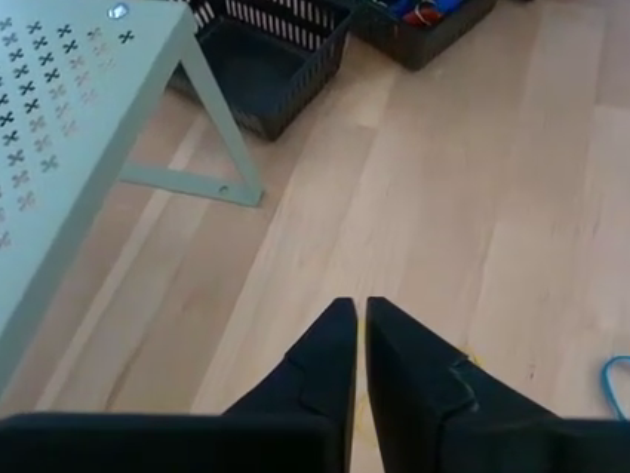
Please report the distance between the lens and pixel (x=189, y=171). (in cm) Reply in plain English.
Depth: 35.4 cm.

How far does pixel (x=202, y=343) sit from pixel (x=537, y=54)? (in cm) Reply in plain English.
Close to 31.9 cm.

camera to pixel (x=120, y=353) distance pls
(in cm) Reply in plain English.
29.8 cm from the camera.

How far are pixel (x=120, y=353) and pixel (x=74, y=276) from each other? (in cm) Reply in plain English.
7.0 cm or so.

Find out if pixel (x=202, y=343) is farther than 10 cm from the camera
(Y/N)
Y

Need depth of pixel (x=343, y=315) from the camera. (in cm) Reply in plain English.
Somewhere near 9.4 cm.

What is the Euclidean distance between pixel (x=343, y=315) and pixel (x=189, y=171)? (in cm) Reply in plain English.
28.5 cm or so.

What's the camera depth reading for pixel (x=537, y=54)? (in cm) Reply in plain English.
About 36.0 cm.

